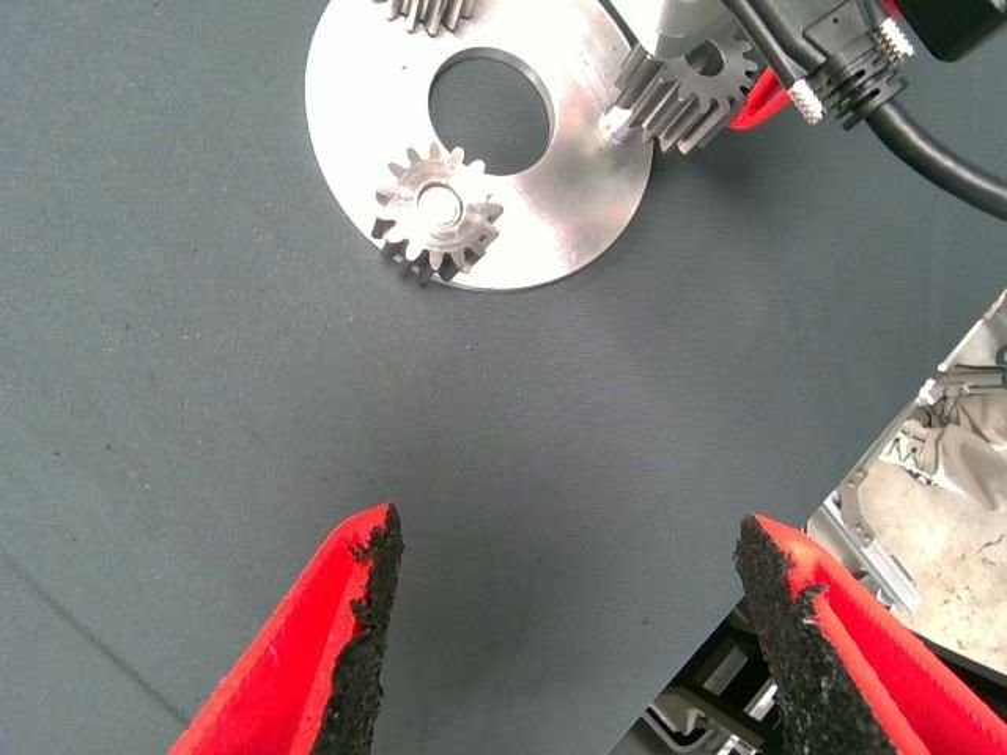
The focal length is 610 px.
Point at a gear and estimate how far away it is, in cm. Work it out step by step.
Pixel: (438, 216)
Edges: (393, 182), (487, 245)
Size in pixels = √((487 - 393)² + (245 - 182)²) = 113 px
True size ≈ 3.7 cm
Distance from the camera = focal length · true size / size in pixels = 610 · 3.7 / 113 = 20.0 cm
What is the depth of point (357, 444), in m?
0.22
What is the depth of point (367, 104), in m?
0.22
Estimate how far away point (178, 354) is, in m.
0.20
